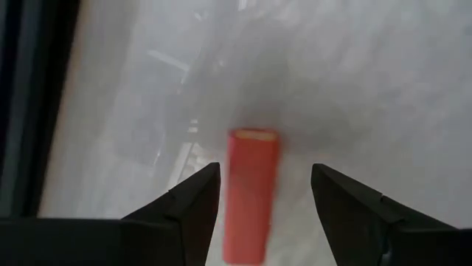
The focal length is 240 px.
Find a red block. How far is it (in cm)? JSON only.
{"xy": [251, 193], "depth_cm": 12.1}
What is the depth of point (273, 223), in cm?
14.2
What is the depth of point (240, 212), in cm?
12.2
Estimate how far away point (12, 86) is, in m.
0.110
